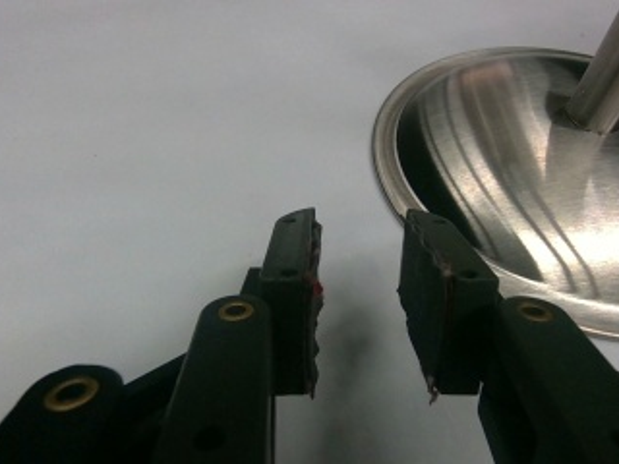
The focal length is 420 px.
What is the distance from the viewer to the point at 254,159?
161 mm

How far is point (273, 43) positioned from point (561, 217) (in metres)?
0.15

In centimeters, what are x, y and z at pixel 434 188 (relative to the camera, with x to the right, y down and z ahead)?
(4.3, -1.5, 14.5)

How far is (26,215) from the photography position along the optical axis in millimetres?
148

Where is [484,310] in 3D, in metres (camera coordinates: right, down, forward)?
(0.029, 0.013, 0.069)

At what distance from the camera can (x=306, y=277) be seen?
71mm

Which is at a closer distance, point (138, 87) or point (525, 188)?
point (525, 188)

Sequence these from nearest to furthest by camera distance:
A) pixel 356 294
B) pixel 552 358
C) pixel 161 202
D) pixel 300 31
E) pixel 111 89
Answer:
1. pixel 552 358
2. pixel 356 294
3. pixel 161 202
4. pixel 111 89
5. pixel 300 31

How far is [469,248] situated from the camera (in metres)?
0.08

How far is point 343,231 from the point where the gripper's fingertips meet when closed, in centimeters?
2.8

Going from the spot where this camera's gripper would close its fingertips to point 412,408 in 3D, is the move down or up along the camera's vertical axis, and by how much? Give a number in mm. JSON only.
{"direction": "down", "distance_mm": 42}

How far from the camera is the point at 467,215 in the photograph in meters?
0.14

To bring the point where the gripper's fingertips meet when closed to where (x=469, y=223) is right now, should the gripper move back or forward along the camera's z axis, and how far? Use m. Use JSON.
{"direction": "forward", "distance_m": 0.024}

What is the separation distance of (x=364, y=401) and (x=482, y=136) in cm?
10.8

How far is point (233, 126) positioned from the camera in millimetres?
174

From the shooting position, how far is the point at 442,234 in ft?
0.27

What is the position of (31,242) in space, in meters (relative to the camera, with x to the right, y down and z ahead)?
(-0.092, 0.004, 0.141)

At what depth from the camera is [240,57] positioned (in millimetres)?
204

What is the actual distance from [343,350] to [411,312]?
3.3 centimetres

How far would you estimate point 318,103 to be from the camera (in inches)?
7.11

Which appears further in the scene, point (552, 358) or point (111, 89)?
point (111, 89)

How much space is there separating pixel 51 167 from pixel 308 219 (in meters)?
0.12

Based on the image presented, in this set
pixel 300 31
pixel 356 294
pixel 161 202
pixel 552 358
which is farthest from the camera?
pixel 300 31

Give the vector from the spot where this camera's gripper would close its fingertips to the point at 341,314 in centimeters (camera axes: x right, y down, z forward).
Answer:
(-0.4, 2.2, 1.0)

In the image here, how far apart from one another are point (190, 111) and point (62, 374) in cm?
14.2

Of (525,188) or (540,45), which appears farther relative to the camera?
(540,45)
